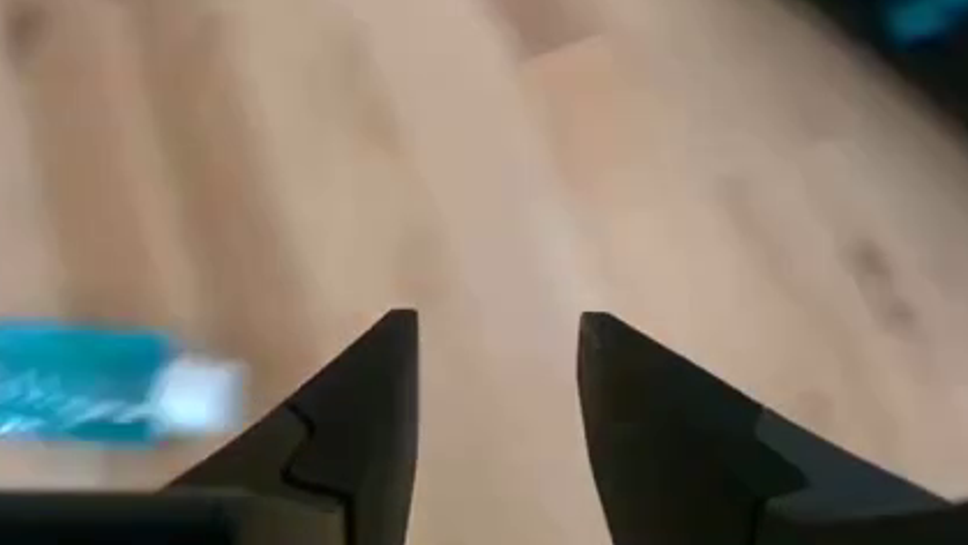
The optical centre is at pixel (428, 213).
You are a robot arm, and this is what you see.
Q: If the camera's axes are x right, y up, z forward, what are the coordinates of the bottle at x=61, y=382 relative to the camera, in centimeters?
A: (-11.5, -5.3, 23.3)
